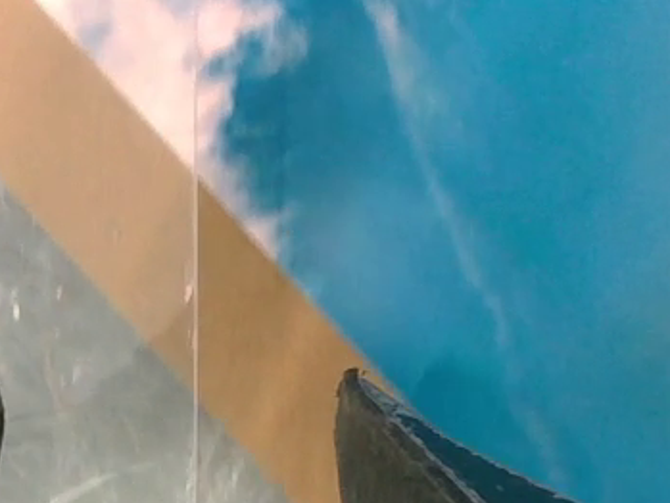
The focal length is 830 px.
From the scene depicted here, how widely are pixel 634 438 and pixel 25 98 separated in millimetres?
157

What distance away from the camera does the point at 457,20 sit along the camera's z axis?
0.17 metres

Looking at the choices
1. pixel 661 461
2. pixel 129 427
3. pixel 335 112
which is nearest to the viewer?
pixel 661 461

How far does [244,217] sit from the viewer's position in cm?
18.3

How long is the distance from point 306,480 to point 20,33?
0.13 meters

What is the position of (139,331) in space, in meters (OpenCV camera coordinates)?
(-0.047, 0.019, 0.192)

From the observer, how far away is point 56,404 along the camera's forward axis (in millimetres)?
206

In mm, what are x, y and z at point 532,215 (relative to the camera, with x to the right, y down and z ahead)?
(35, -6, 163)

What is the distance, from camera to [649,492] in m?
0.16

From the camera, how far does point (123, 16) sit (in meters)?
0.19

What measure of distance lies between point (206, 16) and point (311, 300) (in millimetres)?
68

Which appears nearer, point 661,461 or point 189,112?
point 661,461

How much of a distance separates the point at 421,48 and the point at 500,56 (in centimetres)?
1.5

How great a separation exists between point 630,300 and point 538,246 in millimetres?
18

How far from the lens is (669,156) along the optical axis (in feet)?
0.51

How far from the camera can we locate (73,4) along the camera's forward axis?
199mm

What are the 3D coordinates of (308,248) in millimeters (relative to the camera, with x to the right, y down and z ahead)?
(-6, -1, 178)

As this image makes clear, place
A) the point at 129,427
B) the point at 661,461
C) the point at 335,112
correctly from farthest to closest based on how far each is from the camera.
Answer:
1. the point at 129,427
2. the point at 335,112
3. the point at 661,461

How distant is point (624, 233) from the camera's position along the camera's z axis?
15.8cm

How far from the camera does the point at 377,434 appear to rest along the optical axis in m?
0.12

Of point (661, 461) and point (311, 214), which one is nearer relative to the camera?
point (661, 461)

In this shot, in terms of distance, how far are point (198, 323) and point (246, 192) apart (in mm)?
32

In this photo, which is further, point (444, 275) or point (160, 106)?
point (160, 106)
